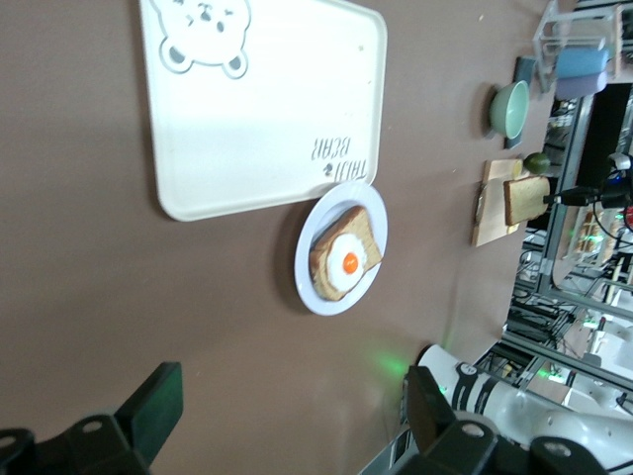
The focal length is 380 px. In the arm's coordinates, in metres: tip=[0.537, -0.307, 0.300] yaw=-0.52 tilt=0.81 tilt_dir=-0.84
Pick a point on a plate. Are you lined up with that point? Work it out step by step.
Plate: pixel (346, 195)
Going straight down, the gripper lands at: (86, 239)
Error right in the picture ≈ 0.352 m
Error up in the picture ≈ -0.009 m (as if seen from straight overhead; perspective puts the point's pixel above the landing spot)
Picture right, in the arm's axes = (cos(yaw), sin(yaw)) = (cos(-0.52), sin(-0.52)) = (0.868, -0.497)
Picture up, in the arm's axes = (-sin(yaw), cos(yaw)) = (0.497, 0.868)
Move = error right * picture right + error up * picture up = 0.352 * (0.868, -0.497) + (-0.009) * (0.497, 0.868) = (0.301, -0.183) m
Target = tip + move = (0.537, -0.307) + (0.301, -0.183) = (0.838, -0.490) m
Length of the move = sqrt(0.301^2 + (-0.183)^2) = 0.352 m
Lined up (within 0.02 m)? 0.352 >= 0.02, so no
